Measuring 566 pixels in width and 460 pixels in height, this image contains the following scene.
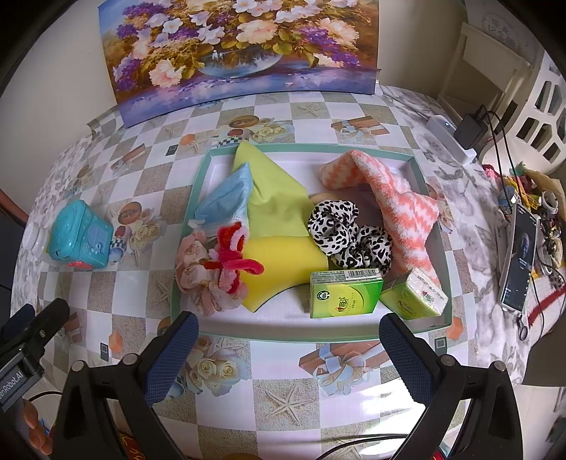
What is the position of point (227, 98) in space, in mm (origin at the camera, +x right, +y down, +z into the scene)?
(-126, -317, 365)

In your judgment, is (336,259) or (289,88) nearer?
(336,259)

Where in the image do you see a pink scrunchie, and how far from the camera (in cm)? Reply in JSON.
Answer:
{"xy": [198, 276], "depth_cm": 17.9}

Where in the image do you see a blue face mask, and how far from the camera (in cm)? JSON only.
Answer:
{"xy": [226, 197], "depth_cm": 20.2}

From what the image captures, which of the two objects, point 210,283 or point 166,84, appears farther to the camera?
point 166,84

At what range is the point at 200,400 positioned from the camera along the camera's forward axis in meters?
0.181

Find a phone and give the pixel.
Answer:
(520,255)

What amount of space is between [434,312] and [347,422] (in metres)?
0.143

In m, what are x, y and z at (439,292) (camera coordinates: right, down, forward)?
(0.132, 0.038, 0.152)

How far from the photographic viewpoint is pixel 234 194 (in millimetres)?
195

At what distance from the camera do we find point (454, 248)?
0.231 metres

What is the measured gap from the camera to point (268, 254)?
193mm

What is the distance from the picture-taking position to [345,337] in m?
0.198

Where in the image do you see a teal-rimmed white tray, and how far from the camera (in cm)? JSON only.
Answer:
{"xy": [219, 329], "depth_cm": 20.8}

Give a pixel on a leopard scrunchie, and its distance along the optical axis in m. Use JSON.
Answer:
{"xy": [343, 233], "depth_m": 0.193}

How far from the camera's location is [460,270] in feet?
0.720

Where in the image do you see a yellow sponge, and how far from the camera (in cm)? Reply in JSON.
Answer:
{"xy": [283, 265], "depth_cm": 19.4}

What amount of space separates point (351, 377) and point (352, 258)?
0.403ft

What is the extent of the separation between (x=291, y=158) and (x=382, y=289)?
0.204 m

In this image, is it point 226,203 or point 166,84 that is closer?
point 226,203

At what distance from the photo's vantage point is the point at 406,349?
0.246ft

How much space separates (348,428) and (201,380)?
166 millimetres

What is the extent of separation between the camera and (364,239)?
0.205 meters
